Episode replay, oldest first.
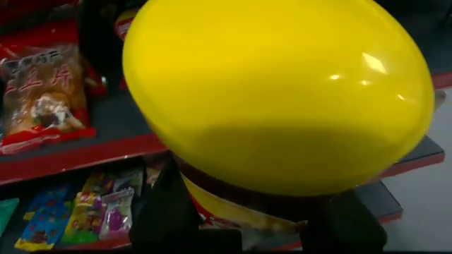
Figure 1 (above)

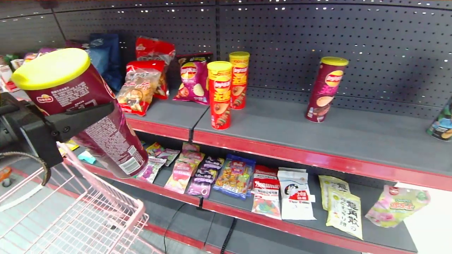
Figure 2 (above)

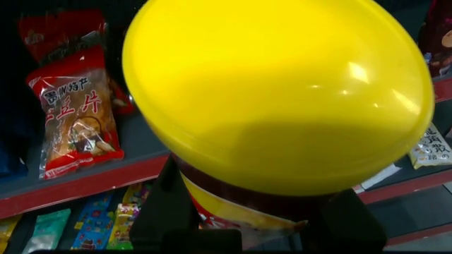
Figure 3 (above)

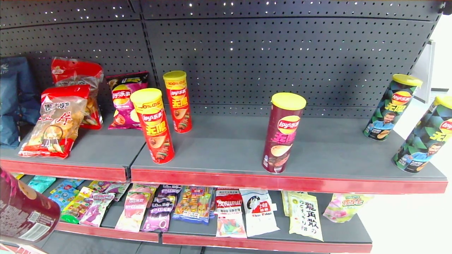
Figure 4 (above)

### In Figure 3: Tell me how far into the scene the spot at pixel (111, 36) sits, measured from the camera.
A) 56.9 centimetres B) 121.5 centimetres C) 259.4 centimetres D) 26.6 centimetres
A

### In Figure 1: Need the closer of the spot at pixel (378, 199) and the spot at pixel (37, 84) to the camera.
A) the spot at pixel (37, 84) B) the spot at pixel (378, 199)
A

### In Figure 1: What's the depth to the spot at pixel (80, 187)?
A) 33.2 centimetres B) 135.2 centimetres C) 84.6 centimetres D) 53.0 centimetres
C

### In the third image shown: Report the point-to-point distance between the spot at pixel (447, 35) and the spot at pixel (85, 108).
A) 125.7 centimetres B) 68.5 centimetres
B

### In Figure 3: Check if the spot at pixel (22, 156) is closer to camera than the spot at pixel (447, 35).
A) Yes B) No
B

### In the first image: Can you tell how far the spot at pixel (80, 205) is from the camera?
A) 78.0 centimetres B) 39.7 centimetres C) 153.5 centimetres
A

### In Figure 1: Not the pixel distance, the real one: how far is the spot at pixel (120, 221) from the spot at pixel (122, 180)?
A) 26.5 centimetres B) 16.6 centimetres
B

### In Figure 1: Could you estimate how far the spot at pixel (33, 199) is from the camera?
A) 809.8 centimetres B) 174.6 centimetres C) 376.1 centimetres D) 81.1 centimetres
D

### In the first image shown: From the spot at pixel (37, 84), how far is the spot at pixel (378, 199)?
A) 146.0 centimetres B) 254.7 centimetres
A

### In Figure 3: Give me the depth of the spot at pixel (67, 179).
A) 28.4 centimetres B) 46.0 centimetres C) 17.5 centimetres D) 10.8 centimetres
B

